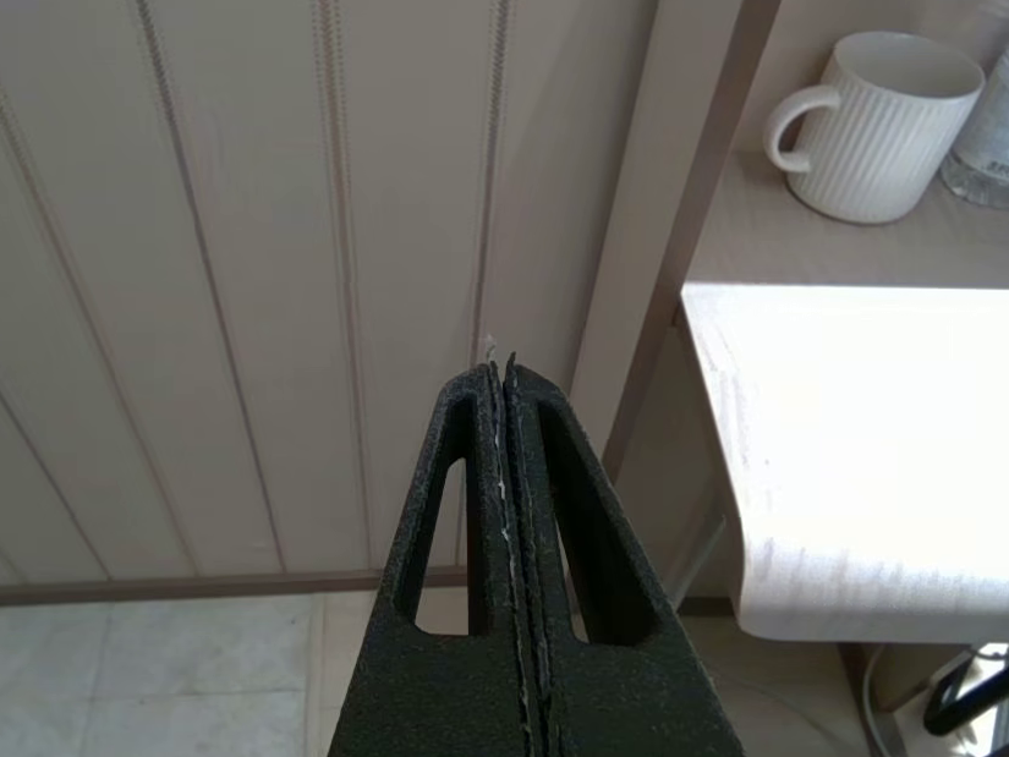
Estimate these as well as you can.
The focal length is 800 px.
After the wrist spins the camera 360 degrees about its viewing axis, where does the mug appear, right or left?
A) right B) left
A
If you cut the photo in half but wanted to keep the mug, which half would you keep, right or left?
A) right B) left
A
